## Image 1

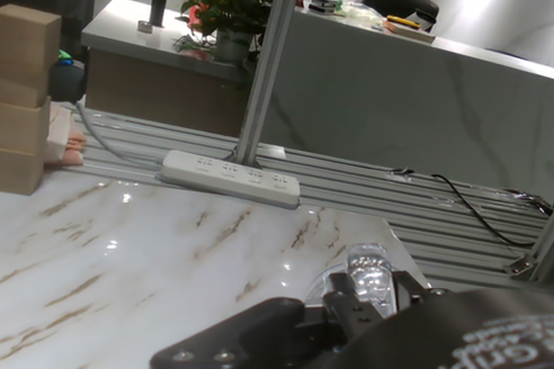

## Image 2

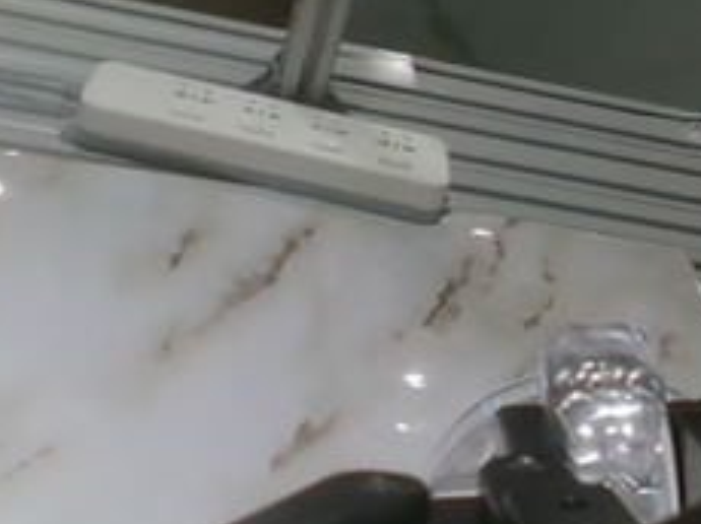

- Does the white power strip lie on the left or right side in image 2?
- left
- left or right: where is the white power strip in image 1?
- left
